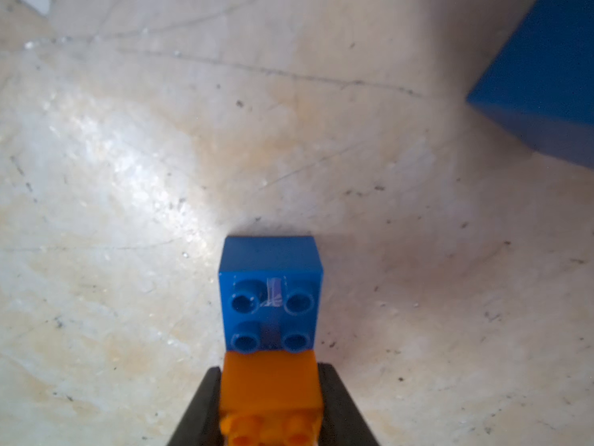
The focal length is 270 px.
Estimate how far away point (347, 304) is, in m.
0.11
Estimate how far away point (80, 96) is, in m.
0.07
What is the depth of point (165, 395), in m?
0.14
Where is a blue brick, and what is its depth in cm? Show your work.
Pixel: (271, 270)
Endpoints: (220, 294), (319, 294)
Apparent size = 319 - 220 = 99 px
Actual size ≈ 3.1 cm
Distance from the camera = focal length × actual size / apparent size = 270 × 3.1 / 99 = 8.5 cm
